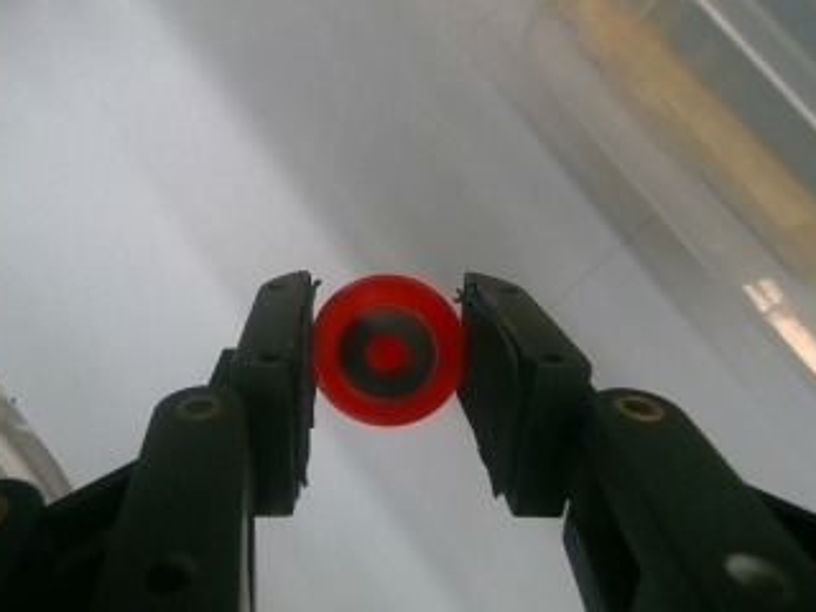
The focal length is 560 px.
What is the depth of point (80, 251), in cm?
25.9
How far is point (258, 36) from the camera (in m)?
0.263
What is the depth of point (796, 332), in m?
0.234
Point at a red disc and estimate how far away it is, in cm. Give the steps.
Pixel: (386, 291)
Edges: (388, 276), (388, 424)
Apparent size = 424 - 276 = 148 px
True size ~ 2.5 cm
Distance from the camera = focal length * true size / apparent size = 560 * 2.5 / 148 = 9.5 cm
